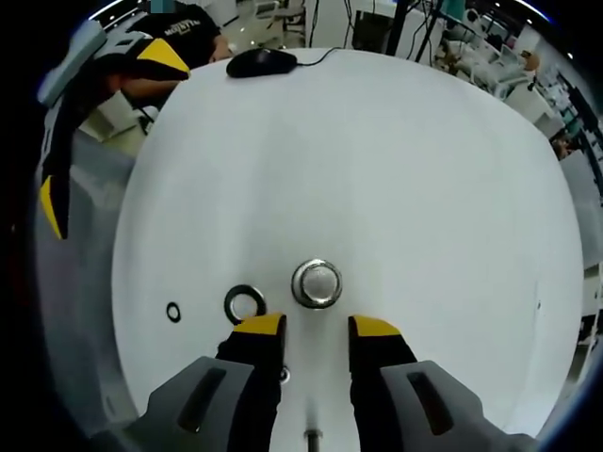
Depth to the black mouse located at (261, 62), please.
Options: 294 millimetres | 205 millimetres
205 millimetres
distance from pixel (220, 274) to the black mouse located at (261, 62)?
Options: 138 millimetres | 67 millimetres | 281 millimetres
281 millimetres
Quick one: depth of pixel (265, 112)?
Options: 343 millimetres | 199 millimetres
199 millimetres
Determine whether pixel (300, 130) is positioned at a distance of less than 450 millimetres from the camera.
Options: Yes | No
Yes
From where this photo was taken, how far away is pixel (220, 274)?
Options: 74 millimetres | 304 millimetres | 617 millimetres | 150 millimetres
150 millimetres
I want to know how far pixel (260, 122) is from pixel (243, 294).
Options: 87 millimetres | 175 millimetres | 43 millimetres
175 millimetres
